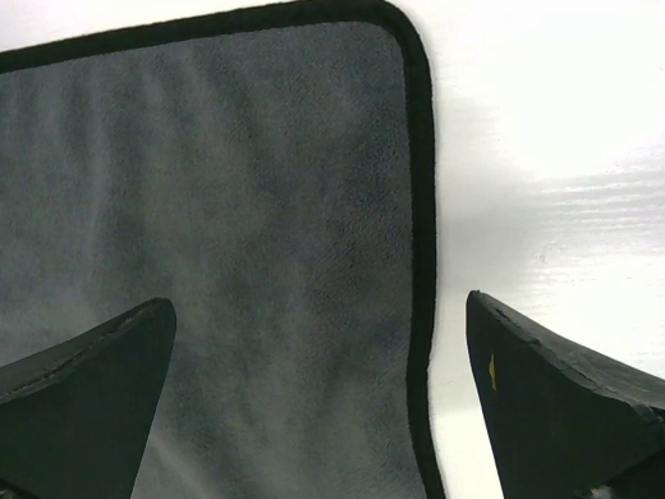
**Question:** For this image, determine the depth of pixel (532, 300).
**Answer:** roughly 20.7 cm

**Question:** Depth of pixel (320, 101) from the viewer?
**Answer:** roughly 21.0 cm

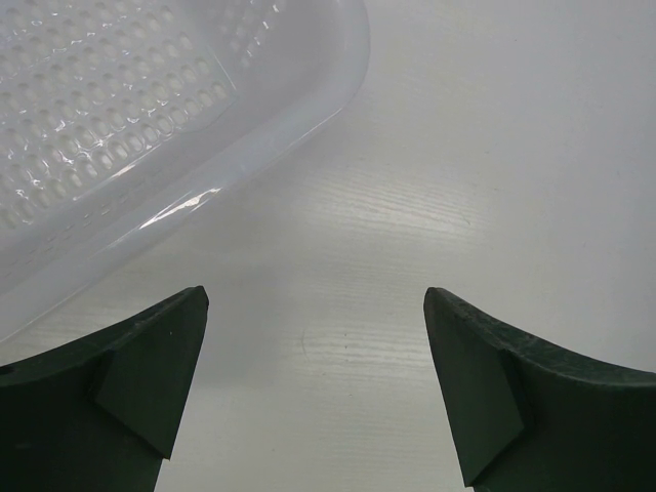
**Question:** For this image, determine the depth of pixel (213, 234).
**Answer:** roughly 24.4 cm

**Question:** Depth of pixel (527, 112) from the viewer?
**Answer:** roughly 29.5 cm

